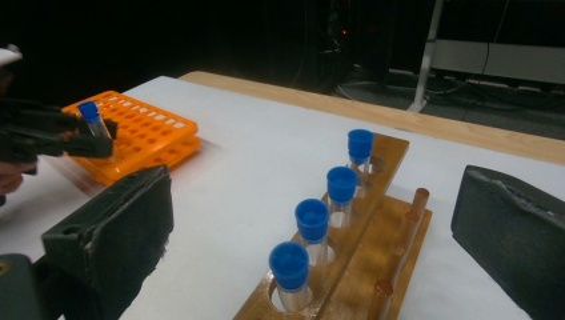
Operator: Quick one: depth of point [399, 107] in millimeters?
Robot: 1747 mm
Operator: depth of point [276, 254]
[millimeters]
Robot: 122 mm
Operator: How far do you reckon point [545, 143] is from point [284, 131] in millimeters?
Robot: 360 mm
Operator: how far away is point [515, 79] from the camera in this shot
[millimeters]
Robot: 1736 mm
Operator: Next: point [505, 127] or point [545, 143], which is closer to the camera?
Robot: point [545, 143]
